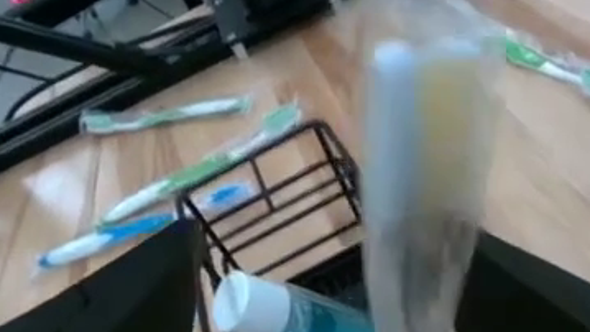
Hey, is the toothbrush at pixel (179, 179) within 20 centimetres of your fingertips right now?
No
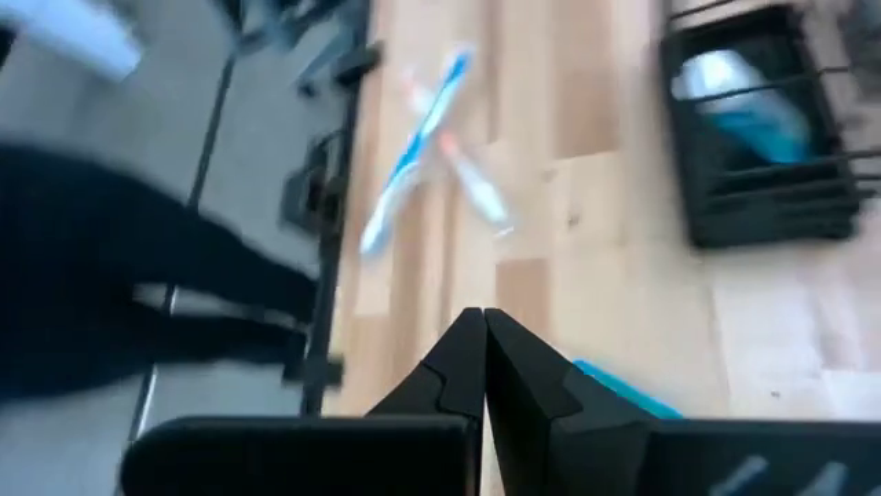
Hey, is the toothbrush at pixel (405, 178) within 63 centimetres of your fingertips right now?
Yes
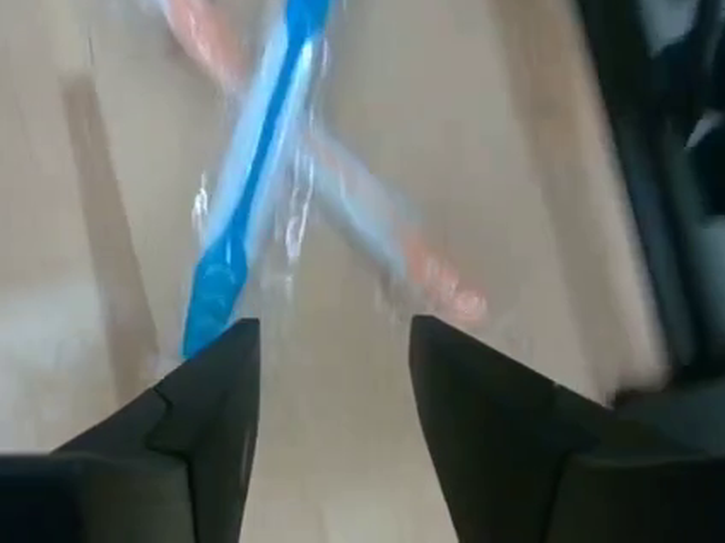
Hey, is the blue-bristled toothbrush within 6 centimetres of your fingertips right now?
Yes
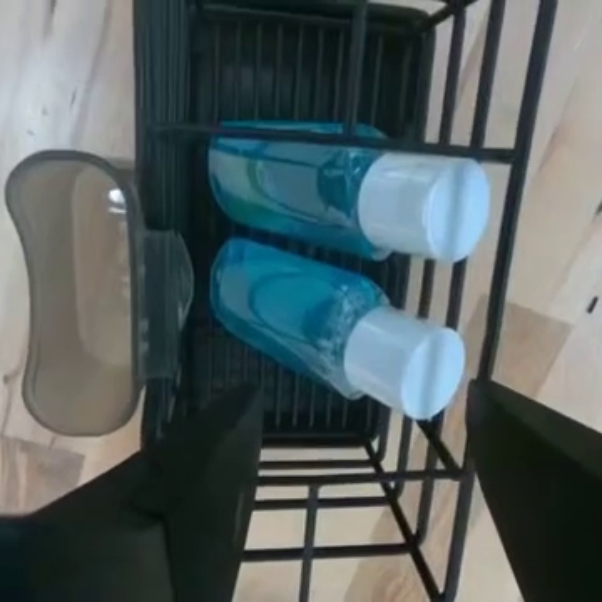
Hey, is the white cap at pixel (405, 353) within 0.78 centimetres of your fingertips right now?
No
